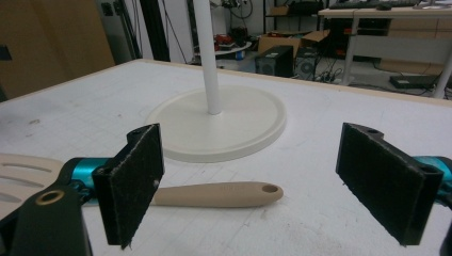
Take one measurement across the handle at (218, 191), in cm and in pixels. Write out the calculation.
Real size: about 2.0 cm
Edges: (218, 184), (218, 206)
Size in pixels = 206 - 184 = 22 px
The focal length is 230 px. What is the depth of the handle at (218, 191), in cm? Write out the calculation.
Depth = focal length * real size / size in pixels = 230 * 2.0 / 22 = 20.9 cm
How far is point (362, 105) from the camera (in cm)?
34.7
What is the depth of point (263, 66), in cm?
173.5
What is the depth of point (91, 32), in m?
1.783
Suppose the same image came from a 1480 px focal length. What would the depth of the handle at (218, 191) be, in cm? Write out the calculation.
Depth = focal length * real size / size in pixels = 1480 * 2.0 / 22 = 134.5 cm
